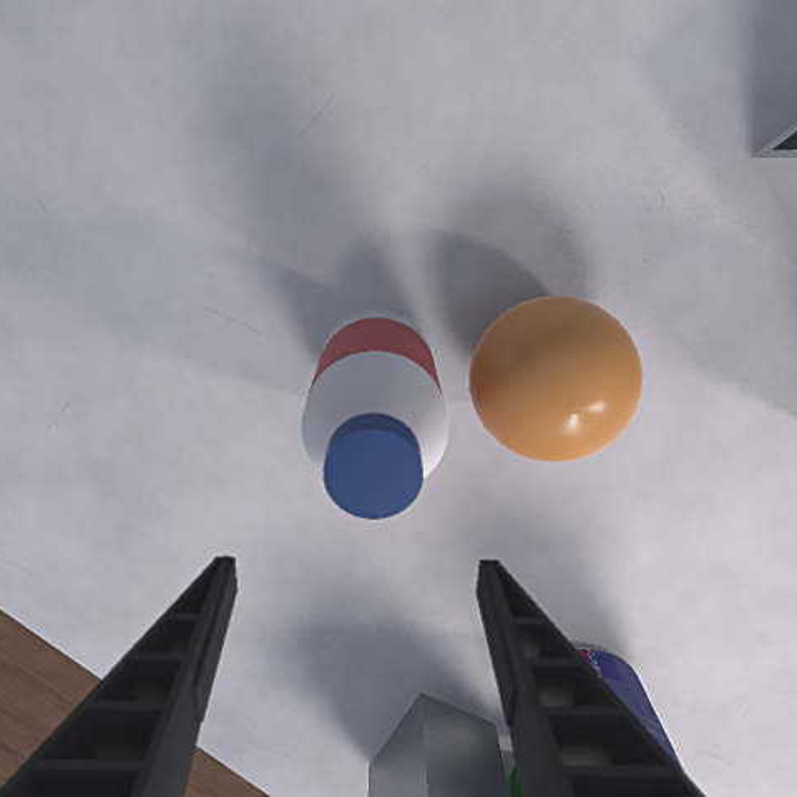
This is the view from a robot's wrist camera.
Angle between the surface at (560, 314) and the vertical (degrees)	23
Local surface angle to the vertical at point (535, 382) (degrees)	60
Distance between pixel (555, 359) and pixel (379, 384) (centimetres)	6.6
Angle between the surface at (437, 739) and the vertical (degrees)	0
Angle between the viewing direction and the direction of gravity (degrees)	21
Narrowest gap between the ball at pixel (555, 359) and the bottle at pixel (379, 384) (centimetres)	1.3
